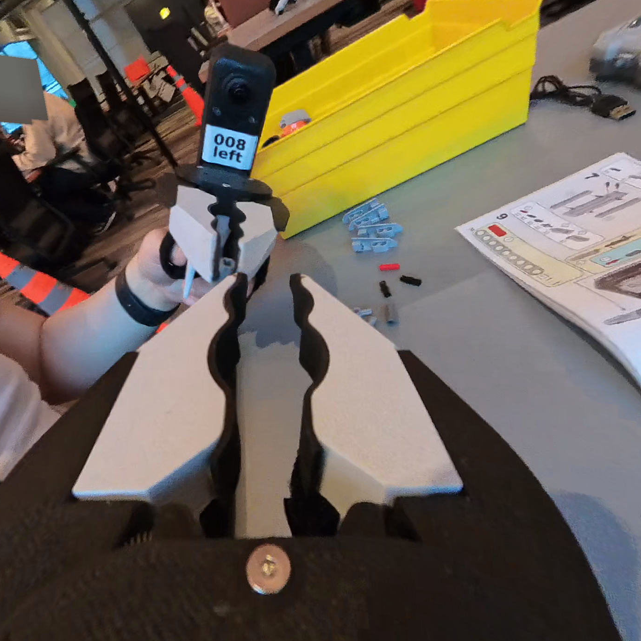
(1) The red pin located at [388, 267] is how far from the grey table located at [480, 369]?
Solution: About 11.6 centimetres.
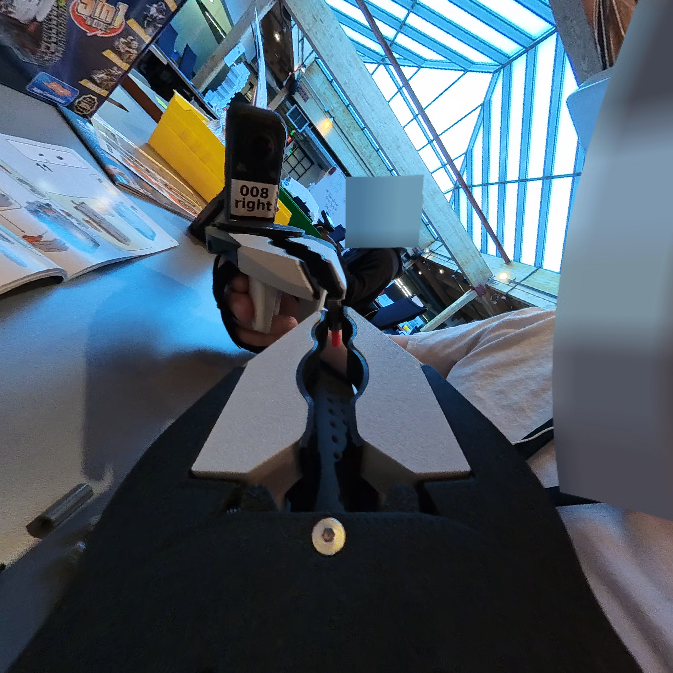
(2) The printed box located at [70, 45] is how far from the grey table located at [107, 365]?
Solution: About 35.8 centimetres.
